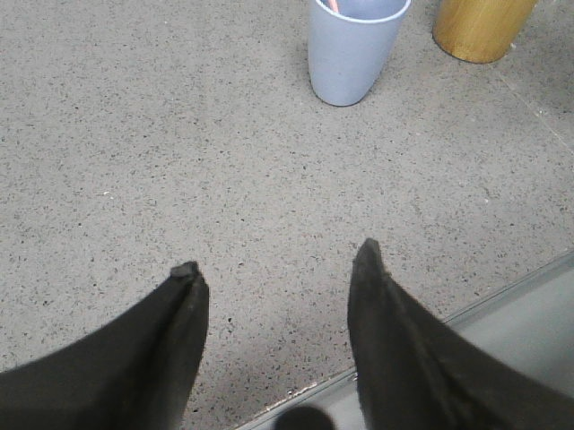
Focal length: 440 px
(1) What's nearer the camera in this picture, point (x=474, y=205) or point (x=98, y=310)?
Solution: Point (x=98, y=310) is in front.
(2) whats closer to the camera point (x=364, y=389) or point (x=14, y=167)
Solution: Point (x=364, y=389), it seems.
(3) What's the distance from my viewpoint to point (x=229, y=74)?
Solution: Maybe 43.3 cm.
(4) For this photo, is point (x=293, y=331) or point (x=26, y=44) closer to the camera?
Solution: Point (x=293, y=331) is nearer.
